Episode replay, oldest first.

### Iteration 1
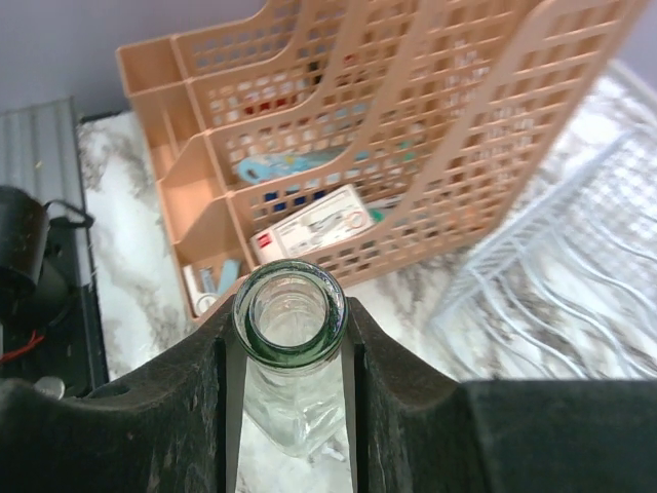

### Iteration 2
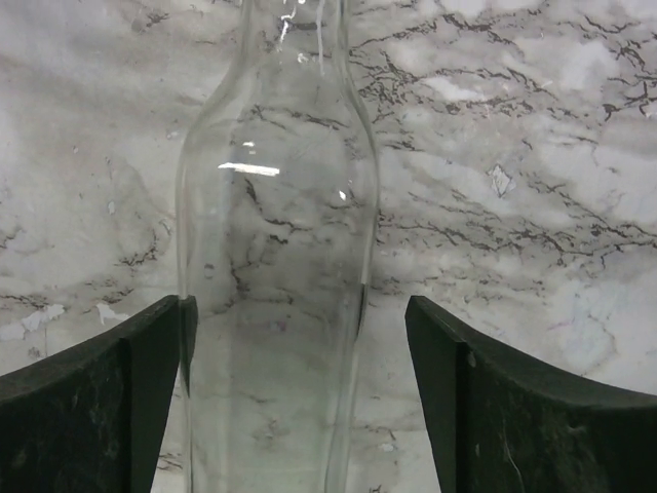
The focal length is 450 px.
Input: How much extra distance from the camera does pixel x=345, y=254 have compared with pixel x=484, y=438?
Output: 8.6 cm
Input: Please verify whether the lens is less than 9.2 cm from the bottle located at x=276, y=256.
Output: no
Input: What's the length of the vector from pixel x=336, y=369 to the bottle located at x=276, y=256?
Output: 5.5 cm
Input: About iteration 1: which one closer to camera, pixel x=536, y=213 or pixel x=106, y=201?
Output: pixel x=536, y=213
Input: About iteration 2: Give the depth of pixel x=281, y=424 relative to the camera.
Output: 19.3 cm
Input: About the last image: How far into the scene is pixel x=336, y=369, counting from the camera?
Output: 18.5 cm
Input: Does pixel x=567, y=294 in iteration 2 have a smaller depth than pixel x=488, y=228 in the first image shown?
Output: yes
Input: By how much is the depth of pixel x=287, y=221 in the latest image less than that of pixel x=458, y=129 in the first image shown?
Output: 13.1 cm
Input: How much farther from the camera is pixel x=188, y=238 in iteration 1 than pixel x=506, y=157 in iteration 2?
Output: 25.0 cm
